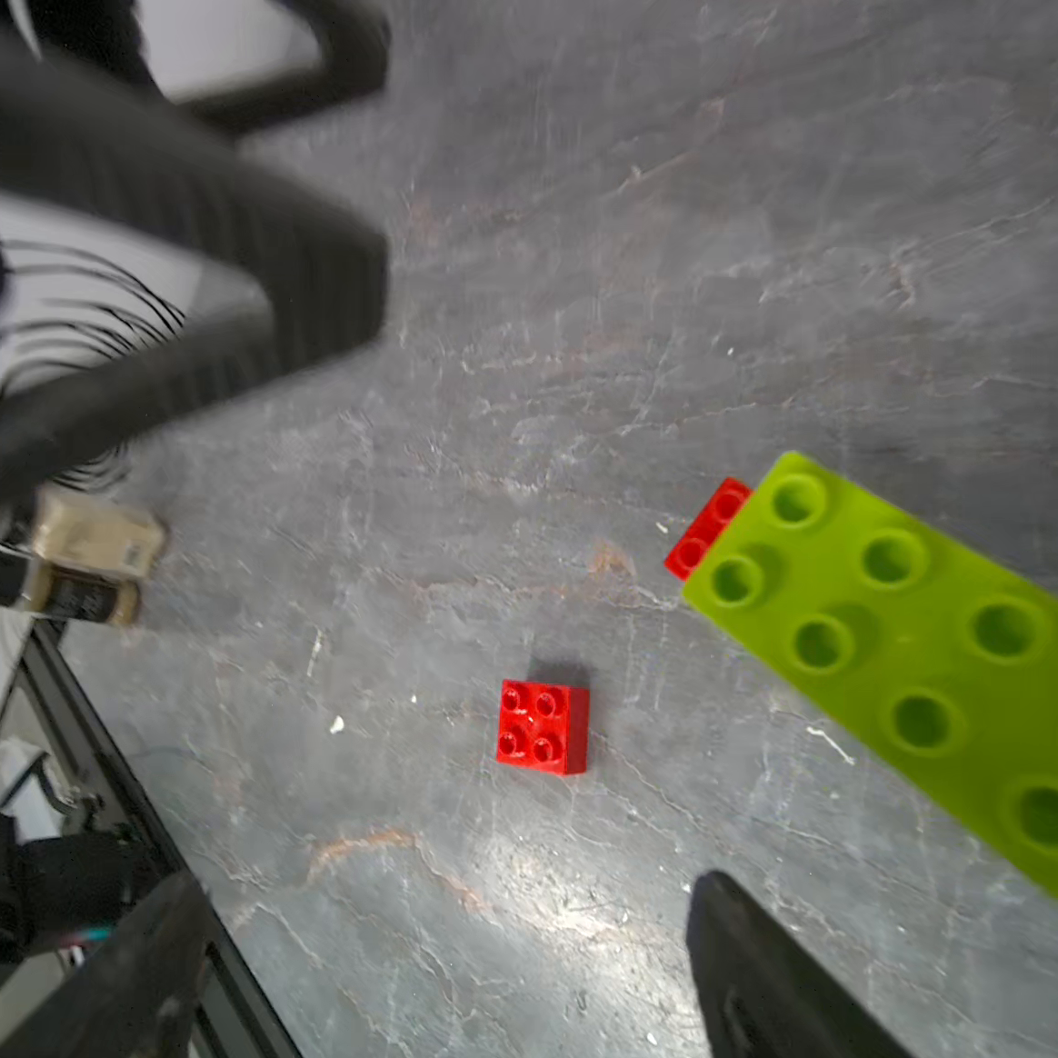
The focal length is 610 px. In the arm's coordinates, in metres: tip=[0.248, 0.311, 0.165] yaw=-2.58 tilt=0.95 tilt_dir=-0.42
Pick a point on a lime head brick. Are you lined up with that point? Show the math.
Lime head brick: at (1045, 724)
Where the gripper would land if lowered straight down: (728, 806)
Error right in the image: about 0.075 m
Error up in the image: about 0.024 m
Image right, in the arm's axes = (cos(yaw), sin(yaw)) = (cos(-2.58), sin(-2.58)) = (-0.846, -0.533)
Image up, in the arm's axes = (-sin(yaw), cos(yaw)) = (0.533, -0.846)
Move = error right * image right + error up * image up = 0.075 * (-0.846, -0.533) + 0.024 * (0.533, -0.846) = (-0.051, -0.060) m
Goal = tip + move = (0.248, 0.311) + (-0.051, -0.060) = (0.197, 0.251) m
Length of the move = sqrt((-0.051)^2 + (-0.060)^2) = 0.079 m
Lined up (within 0.02 m)? 0.079 >= 0.02, so no
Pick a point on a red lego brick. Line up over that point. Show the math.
Red lego brick: at (543, 713)
Where the gripper would land if lowered straight down: (728, 806)
Error right in the image: about -0.060 m
Error up in the image: about 0.029 m
Image right, in the arm's axes = (cos(yaw), sin(yaw)) = (cos(-2.58), sin(-2.58)) = (-0.846, -0.533)
Image up, in the arm's axes = (-sin(yaw), cos(yaw)) = (0.533, -0.846)
Move = error right * image right + error up * image up = -0.060 * (-0.846, -0.533) + 0.029 * (0.533, -0.846) = (0.066, 0.007) m
Goal = tip + move = (0.248, 0.311) + (0.066, 0.007) = (0.314, 0.318) m
Length of the move = sqrt(0.066^2 + 0.007^2) = 0.066 m
Lined up before moving (within 0.02 m)? 0.066 >= 0.02, so no
